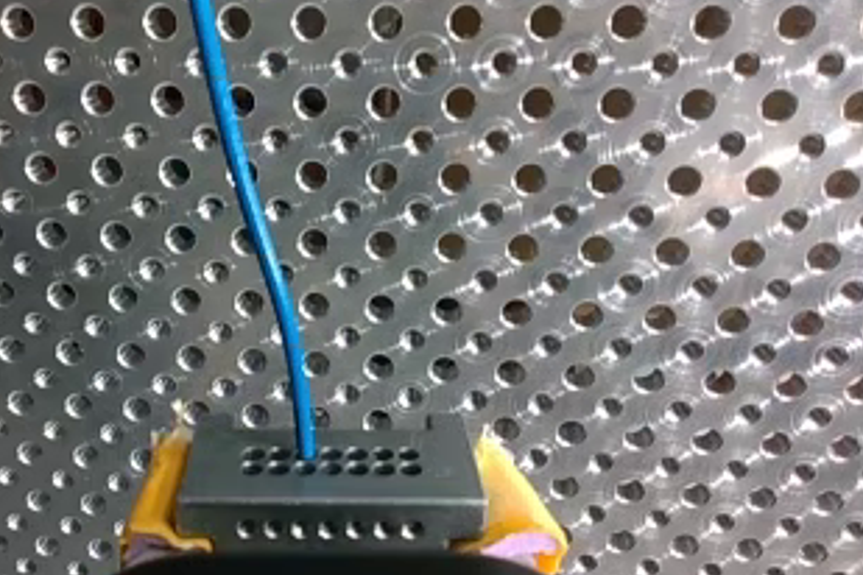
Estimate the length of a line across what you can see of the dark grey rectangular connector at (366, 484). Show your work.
True size ≈ 3.9 cm
Edge pixels: (182, 484), (478, 484)
Size in the image = 478 - 182 = 296 px
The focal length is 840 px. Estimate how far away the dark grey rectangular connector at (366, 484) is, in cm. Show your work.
Distance = focal length × true size / size in the image = 840 × 3.9 / 296 = 11.1 cm
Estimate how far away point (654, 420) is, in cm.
25.8
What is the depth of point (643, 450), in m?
0.264
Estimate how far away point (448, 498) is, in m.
0.108
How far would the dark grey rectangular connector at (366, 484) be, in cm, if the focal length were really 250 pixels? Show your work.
Distance = focal length × true size / size in the image = 250 × 3.9 / 296 = 3.3 cm
